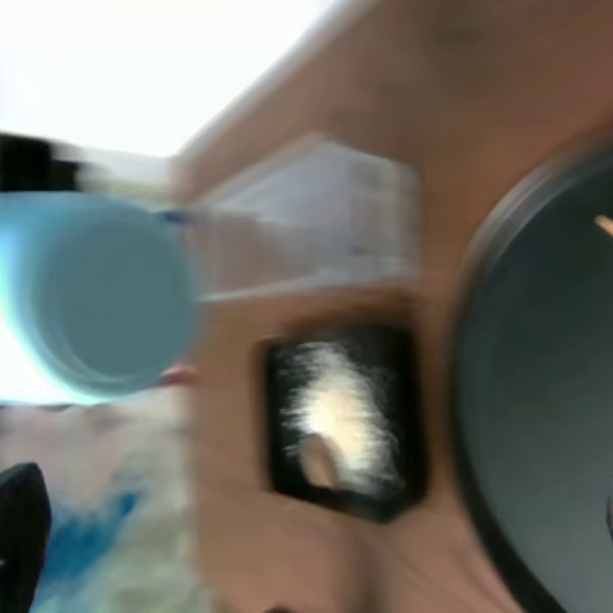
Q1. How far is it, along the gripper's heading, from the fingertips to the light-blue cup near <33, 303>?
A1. around 1.9 inches

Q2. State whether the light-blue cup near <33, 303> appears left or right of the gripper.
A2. left

